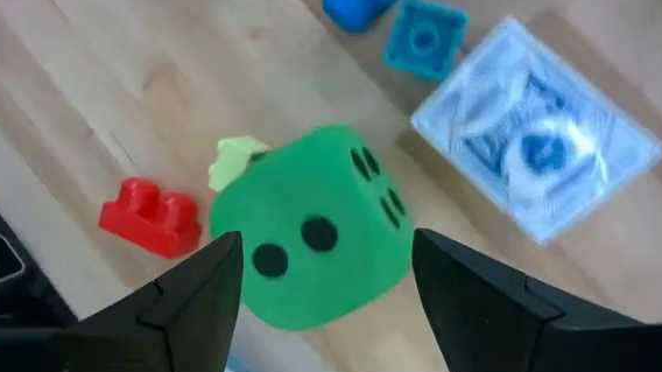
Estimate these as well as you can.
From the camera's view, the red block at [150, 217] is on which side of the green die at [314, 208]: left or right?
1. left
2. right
1
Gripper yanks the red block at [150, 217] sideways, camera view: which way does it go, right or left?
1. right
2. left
1
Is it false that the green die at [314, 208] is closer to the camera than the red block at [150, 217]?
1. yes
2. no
2
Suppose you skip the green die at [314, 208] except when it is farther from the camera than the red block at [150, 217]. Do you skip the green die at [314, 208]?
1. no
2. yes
2
